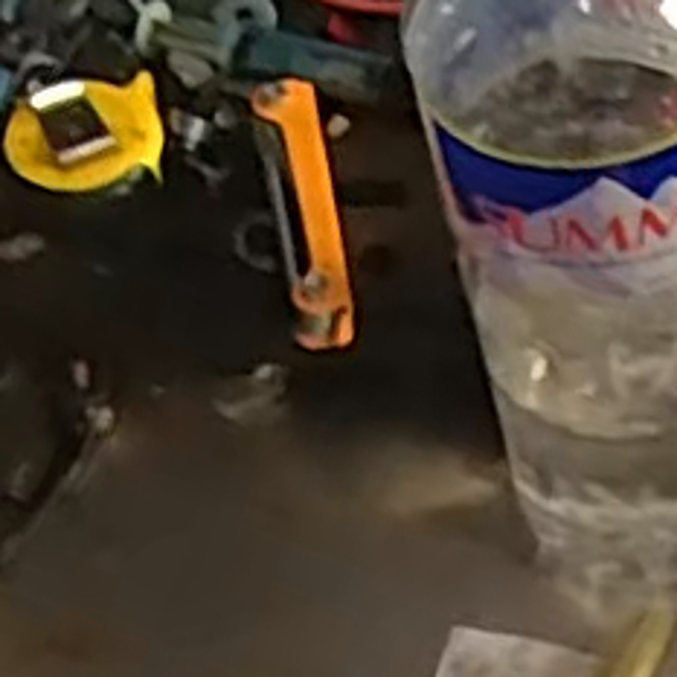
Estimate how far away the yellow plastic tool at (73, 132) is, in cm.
65.7
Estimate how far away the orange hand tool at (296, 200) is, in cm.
62.9
